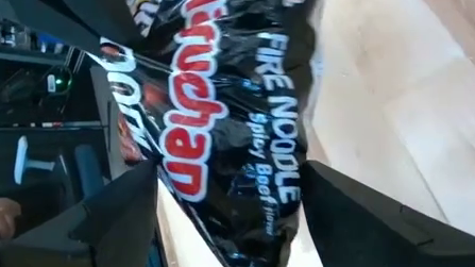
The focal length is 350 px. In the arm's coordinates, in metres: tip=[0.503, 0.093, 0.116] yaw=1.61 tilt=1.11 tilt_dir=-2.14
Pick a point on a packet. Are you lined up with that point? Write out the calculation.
Packet: at (210, 83)
Spot straight below the gripper: (232, 175)
Gap right in the picture ≈ 0.010 m (as if seen from straight overhead; perspective puts the point's pixel left of the landing spot)
Gap up in the picture ≈ 0.025 m
Picture right, in the arm's axes = (cos(yaw), sin(yaw)) = (cos(1.61), sin(1.61)) = (-0.039, 0.999)
Picture up, in the arm's axes = (-sin(yaw), cos(yaw)) = (-0.999, -0.039)
Move = gap right × picture right + gap up × picture up = 0.010 × (-0.039, 0.999) + 0.025 × (-0.999, -0.039) = (-0.025, 0.009) m
Target = tip + move = (0.503, 0.093) + (-0.025, 0.009) = (0.478, 0.102) m
Distance to move = √((-0.025)² + 0.009²) = 0.027 m
Lined up (within 0.02 m)? 0.027 ≥ 0.02, so no
